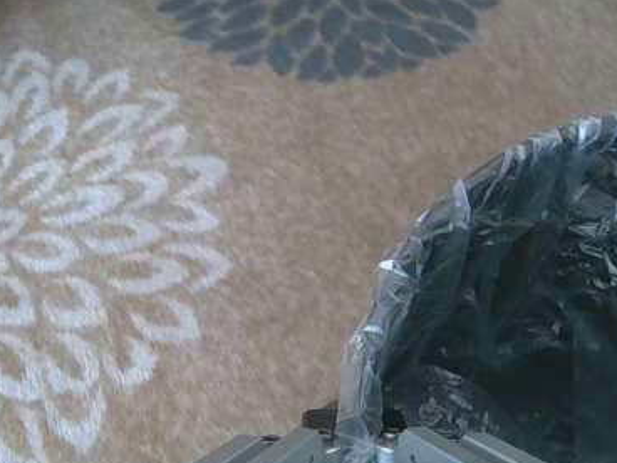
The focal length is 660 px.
Question: Estimate how far from the lens the spot at pixel column 233, row 217 is.
Answer: Around 53 centimetres.

Question: Guess how far the spot at pixel column 450, row 39 is from the lens.
Answer: Around 65 centimetres.

Question: What depth does the camera see the spot at pixel column 139, row 299 at?
Answer: Around 49 centimetres.

Question: delta depth the spot at pixel column 272, row 250 vs the spot at pixel column 247, row 396?
Answer: Around 7 centimetres.

Question: camera distance: the spot at pixel column 413, row 113 less than the spot at pixel column 252, row 371? (Y/N)
Answer: N.

